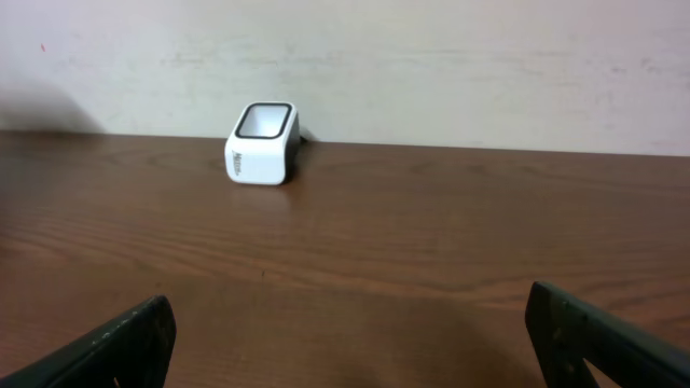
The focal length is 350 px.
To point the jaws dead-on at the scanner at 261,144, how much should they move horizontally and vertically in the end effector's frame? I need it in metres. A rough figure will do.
Move 0.11 metres left and 0.07 metres down.
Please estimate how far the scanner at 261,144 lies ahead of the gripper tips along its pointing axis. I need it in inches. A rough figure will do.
About 15 inches, forward only.
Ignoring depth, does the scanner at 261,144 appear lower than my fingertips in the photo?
No.
